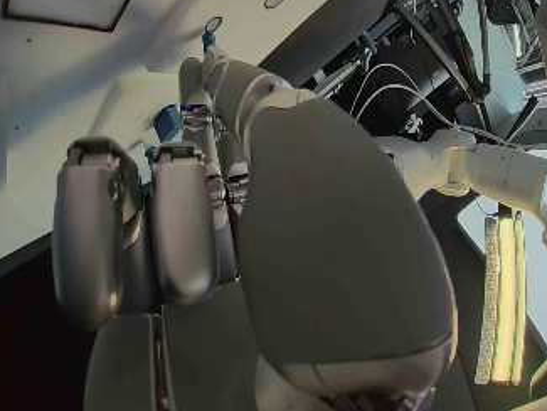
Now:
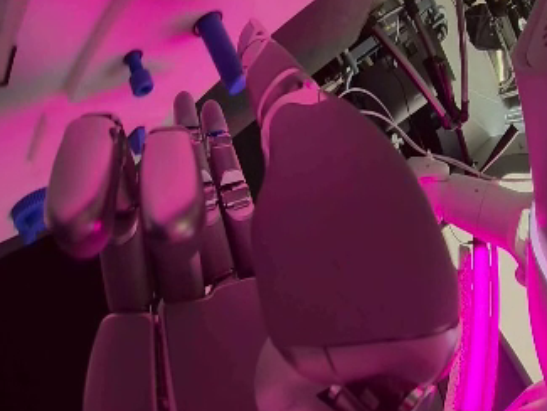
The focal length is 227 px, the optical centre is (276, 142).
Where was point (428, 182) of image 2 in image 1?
[456, 152]
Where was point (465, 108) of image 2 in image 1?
[487, 81]
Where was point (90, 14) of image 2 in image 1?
out of view
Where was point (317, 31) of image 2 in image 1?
[350, 8]
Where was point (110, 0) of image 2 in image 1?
out of view
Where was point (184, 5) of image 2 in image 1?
out of view
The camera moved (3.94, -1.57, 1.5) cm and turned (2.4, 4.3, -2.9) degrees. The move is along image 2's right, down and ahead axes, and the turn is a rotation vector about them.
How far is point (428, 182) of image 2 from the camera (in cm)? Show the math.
In image 1: (456, 152)
Lens distortion: too large to triangulate
Depth by eye: about 41.8 cm
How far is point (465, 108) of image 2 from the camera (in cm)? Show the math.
In image 1: (487, 81)
Lens distortion: too large to triangulate
Depth by eye: about 52.0 cm
